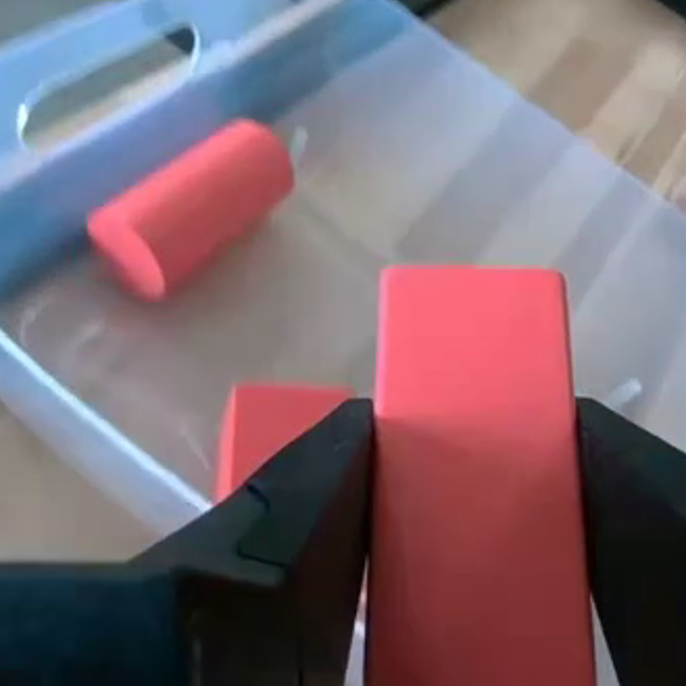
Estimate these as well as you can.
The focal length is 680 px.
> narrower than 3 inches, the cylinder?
Yes.
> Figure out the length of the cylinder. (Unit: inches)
2.6 inches.
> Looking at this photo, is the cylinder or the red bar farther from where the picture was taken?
The cylinder.
